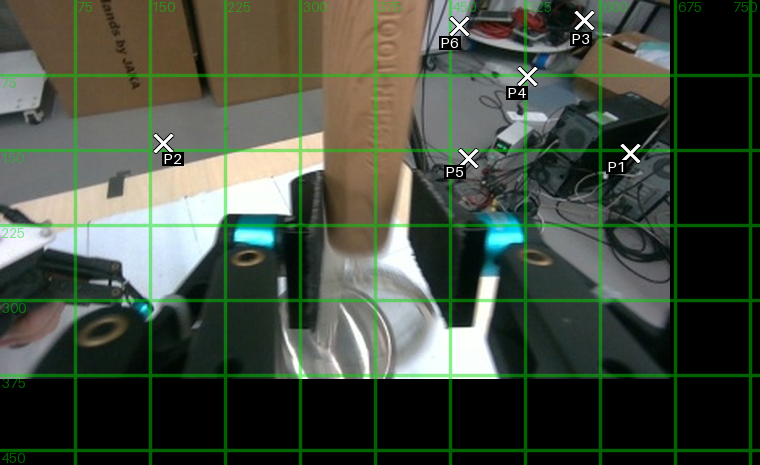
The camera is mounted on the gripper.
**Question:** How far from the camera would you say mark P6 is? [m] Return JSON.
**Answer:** {"result_m": 2.30}

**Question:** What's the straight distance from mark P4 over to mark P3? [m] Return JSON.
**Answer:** {"result_m": 0.84}

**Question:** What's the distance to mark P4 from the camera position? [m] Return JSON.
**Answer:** {"result_m": 2.36}

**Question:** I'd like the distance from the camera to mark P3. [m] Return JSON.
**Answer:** {"result_m": 2.65}

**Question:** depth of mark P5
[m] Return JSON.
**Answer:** {"result_m": 1.70}

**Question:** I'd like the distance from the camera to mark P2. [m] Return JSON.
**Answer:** {"result_m": 1.62}

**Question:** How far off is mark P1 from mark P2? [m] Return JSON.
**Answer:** {"result_m": 2.01}

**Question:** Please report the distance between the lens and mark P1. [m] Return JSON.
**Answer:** {"result_m": 1.43}

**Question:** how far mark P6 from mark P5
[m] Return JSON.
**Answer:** {"result_m": 1.11}

